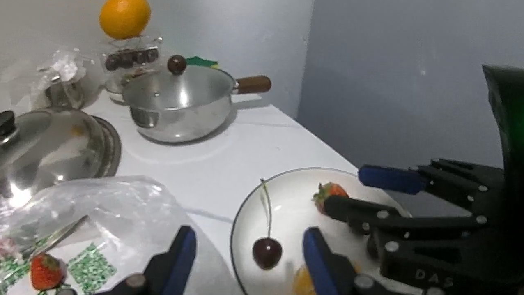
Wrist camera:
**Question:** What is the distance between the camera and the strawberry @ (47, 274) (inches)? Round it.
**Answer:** 6 inches.

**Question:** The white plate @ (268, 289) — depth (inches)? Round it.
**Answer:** 7 inches.

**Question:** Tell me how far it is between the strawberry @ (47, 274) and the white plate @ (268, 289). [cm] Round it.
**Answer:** 20 centimetres.

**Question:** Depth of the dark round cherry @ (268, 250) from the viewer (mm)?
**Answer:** 194 millimetres.

